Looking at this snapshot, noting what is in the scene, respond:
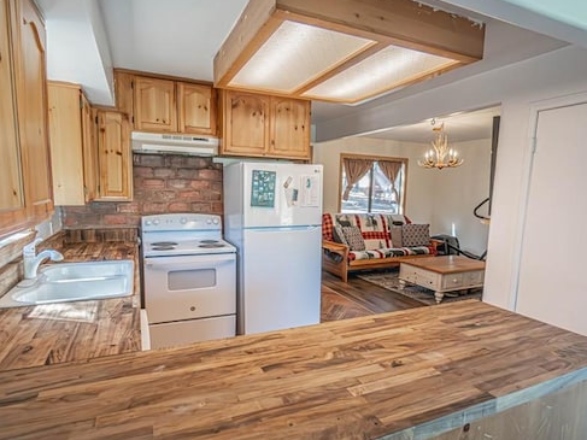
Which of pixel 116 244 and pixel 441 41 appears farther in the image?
pixel 116 244

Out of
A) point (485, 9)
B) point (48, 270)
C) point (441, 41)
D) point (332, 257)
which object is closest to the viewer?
point (485, 9)

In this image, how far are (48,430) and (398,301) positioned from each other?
4220 millimetres

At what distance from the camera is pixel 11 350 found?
1.02 metres

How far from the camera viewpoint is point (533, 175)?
7.59 ft

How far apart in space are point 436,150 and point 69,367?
5.10 metres

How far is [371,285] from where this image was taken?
5.16 m

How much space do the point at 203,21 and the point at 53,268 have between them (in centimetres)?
169

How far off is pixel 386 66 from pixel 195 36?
3.93 ft

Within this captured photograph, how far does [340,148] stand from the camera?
6.47 meters

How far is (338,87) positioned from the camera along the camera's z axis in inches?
82.1

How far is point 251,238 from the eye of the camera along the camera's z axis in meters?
2.95

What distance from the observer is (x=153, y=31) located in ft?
6.81

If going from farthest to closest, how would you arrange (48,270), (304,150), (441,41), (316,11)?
(304,150)
(48,270)
(441,41)
(316,11)

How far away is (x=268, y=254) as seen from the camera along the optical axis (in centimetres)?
301

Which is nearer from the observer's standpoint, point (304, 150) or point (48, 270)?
point (48, 270)

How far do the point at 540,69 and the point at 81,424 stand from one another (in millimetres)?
2959

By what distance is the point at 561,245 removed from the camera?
7.13 feet

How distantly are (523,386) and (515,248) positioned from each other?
1.87 metres

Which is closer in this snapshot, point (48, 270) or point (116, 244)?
point (48, 270)

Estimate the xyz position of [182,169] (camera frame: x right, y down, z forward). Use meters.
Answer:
(-1.11, -0.50, 3.37)

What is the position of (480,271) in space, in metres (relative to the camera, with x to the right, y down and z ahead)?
(2.53, 0.71, 4.61)

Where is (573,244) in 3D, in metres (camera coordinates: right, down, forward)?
(1.73, 0.15, 2.11)
